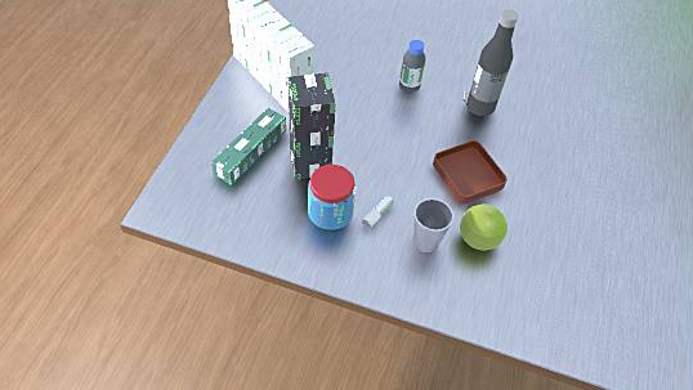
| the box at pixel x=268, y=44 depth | 1.22 metres. |
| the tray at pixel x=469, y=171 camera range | 1.23 metres. |
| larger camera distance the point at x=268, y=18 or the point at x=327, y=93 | The point at x=268, y=18. |
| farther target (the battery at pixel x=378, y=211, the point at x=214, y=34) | The point at x=214, y=34. |
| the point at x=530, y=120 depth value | 1.32 metres. |
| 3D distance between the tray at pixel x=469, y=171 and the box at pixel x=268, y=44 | 0.46 metres. |
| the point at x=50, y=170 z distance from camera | 1.95 metres. |
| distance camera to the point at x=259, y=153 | 1.22 metres. |
